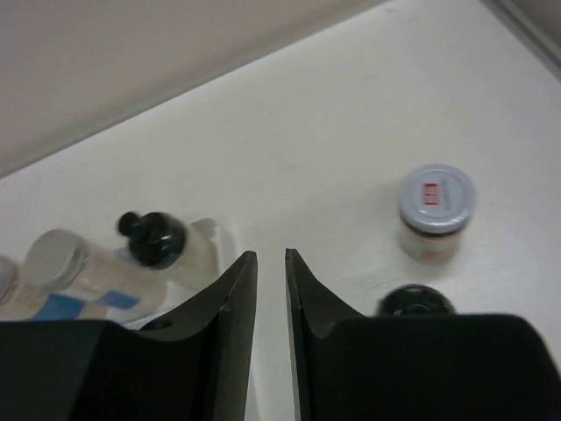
(1) which way to nudge the arm for the round silver-lidded jar located at (439, 195), left or right
A: right
B: left
Solution: A
(2) Is the blue label located at (117, 300) less than 10 centimetres away from the gripper tips or not?
A: Yes
B: No
Solution: B
(3) Is the separation between the wide silver lid located at (55, 258) and the tool tip below 40 centimetres?
A: Yes
B: No
Solution: A
(4) Report the distance the round silver-lidded jar located at (439, 195) lies ahead of the fingertips along the gripper's heading.
A: 7.6 centimetres
B: 11.5 centimetres
C: 5.0 centimetres
Solution: B
